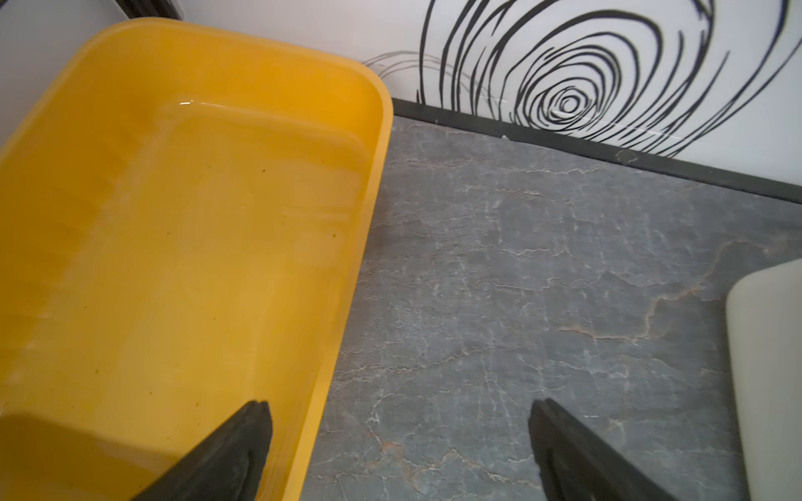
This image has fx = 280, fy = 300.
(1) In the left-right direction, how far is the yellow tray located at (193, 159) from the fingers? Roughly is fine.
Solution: left by 20 centimetres
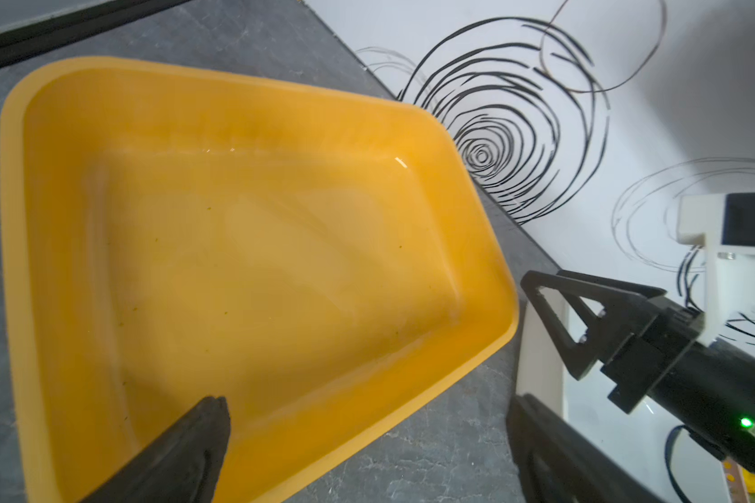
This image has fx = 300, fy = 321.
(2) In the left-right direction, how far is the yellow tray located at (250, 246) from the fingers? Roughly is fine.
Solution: left by 10 centimetres
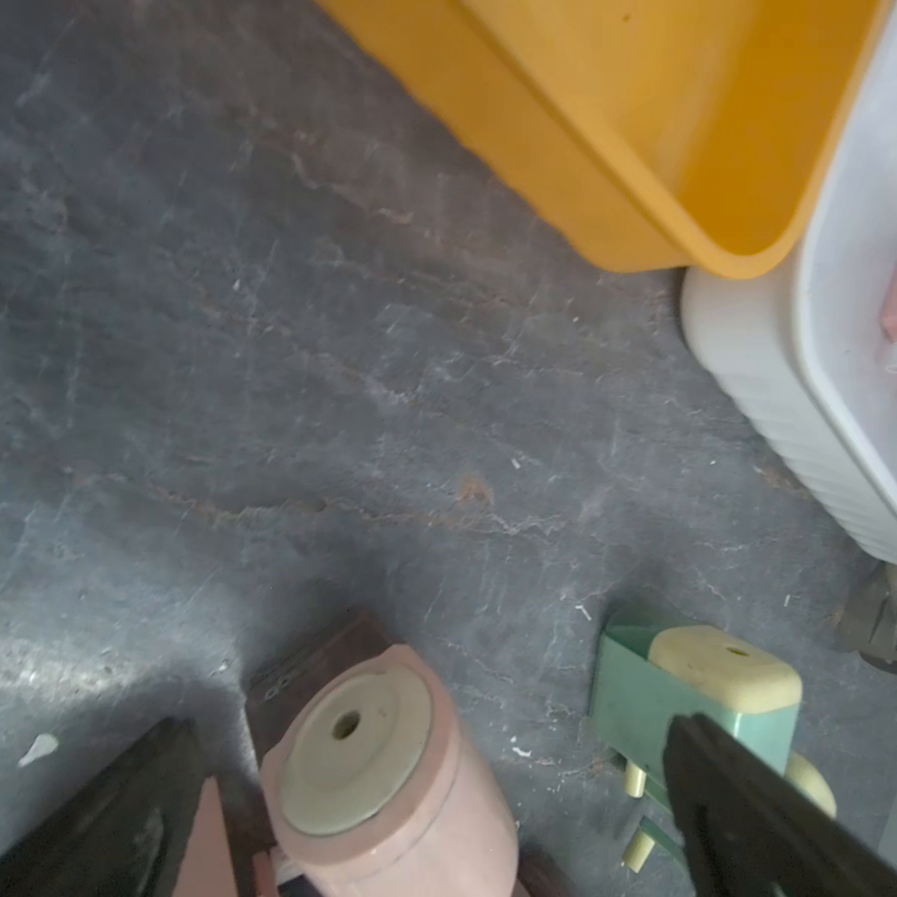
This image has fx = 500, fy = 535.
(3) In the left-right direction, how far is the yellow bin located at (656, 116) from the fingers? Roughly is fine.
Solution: right by 11 centimetres
